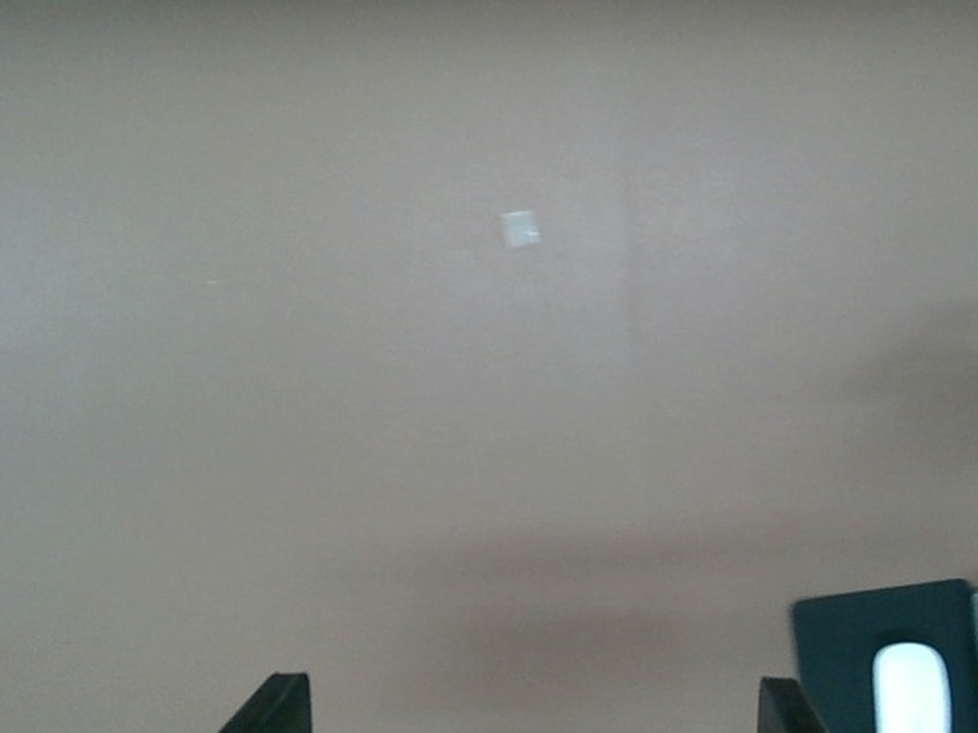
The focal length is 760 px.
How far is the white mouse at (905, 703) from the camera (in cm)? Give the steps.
Physical size: about 6.6 cm
Edges: (874, 706), (948, 701)
Size in pixels = sqrt((948 - 874)^2 + (706 - 701)^2) = 74 px
Distance = focal length * physical size / size in pixels = 760 * 6.6 / 74 = 67.8 cm
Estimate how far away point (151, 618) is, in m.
0.699
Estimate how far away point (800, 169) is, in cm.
65.0
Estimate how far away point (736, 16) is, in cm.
64.1
